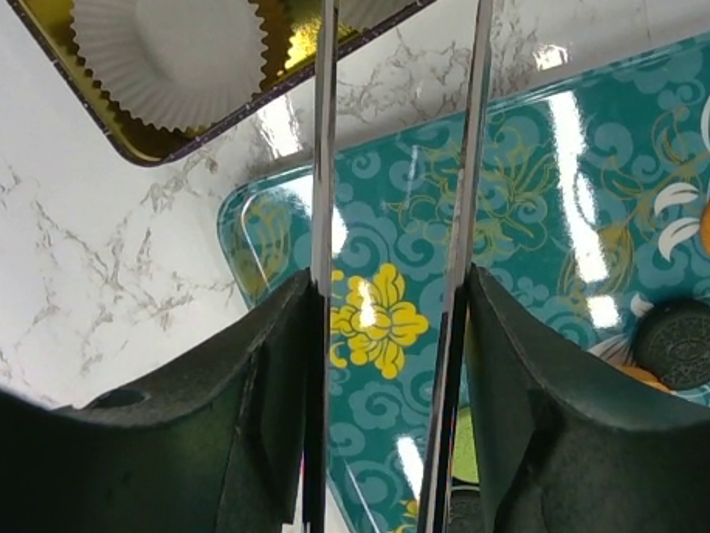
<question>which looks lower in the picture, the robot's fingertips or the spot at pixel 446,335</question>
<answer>The spot at pixel 446,335 is lower in the picture.</answer>
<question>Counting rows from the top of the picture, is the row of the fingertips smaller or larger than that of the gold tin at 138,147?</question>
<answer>The row number is larger for the fingertips.</answer>
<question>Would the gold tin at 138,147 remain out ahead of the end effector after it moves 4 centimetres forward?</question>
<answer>Yes</answer>
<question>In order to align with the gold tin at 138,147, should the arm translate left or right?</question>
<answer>Left, as far as I can tell.</answer>
